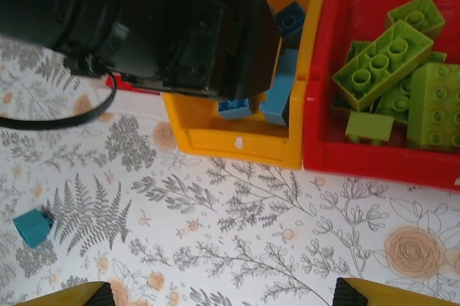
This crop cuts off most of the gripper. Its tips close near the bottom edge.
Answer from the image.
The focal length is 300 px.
Does the end effector have to travel left to line up with the red container seen at (369, 162)?
[A] Yes
[B] No

B

Horizontal alignment with the small blue lego seen at (32, 227) requires moving which way, left or right?
[A] left
[B] right

A

